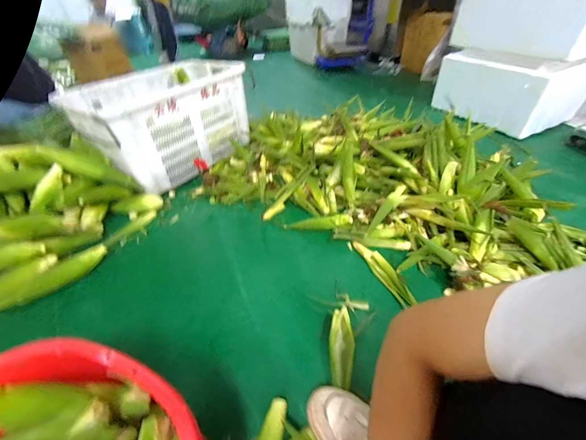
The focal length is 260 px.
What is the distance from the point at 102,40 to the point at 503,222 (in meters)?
2.366

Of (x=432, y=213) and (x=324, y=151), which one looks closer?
(x=432, y=213)

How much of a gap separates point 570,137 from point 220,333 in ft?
5.332

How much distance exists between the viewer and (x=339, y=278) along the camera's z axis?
2.470 ft

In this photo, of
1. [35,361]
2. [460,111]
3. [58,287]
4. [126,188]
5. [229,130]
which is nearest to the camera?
[35,361]

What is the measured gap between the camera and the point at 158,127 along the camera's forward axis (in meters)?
0.931

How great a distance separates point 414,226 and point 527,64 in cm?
96.0

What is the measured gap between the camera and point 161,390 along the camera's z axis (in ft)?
1.185

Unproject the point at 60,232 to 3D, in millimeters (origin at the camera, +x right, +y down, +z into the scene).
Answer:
(-711, 39, 804)

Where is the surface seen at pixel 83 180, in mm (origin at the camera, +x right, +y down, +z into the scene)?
(-684, -130, 856)

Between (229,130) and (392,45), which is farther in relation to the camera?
(392,45)

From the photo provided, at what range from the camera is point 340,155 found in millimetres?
941

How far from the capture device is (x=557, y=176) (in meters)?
1.025

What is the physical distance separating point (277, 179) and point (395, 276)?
537 millimetres

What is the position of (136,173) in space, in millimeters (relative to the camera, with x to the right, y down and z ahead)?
(-560, -166, 938)

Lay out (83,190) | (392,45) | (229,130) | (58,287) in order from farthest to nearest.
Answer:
(392,45) → (229,130) → (83,190) → (58,287)

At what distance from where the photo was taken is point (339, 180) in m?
0.954

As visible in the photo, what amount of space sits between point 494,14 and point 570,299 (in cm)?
165.9

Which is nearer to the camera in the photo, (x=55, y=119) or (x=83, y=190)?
(x=83, y=190)

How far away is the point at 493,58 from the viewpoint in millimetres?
1216

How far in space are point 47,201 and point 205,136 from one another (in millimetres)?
567

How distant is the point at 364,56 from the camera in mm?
2265

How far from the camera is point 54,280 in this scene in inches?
28.50
